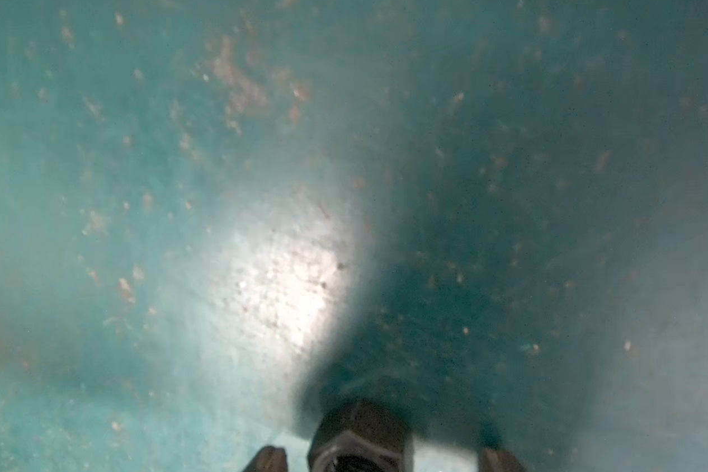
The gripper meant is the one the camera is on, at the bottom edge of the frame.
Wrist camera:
Question: Specify the displacement of the fingertips to the larger black nut near (360, 447), resolved along the gripper's left-right, up-down and forward-back axes.
Answer: The move is 0.004 meters to the left, 0.011 meters up and 0.002 meters back.

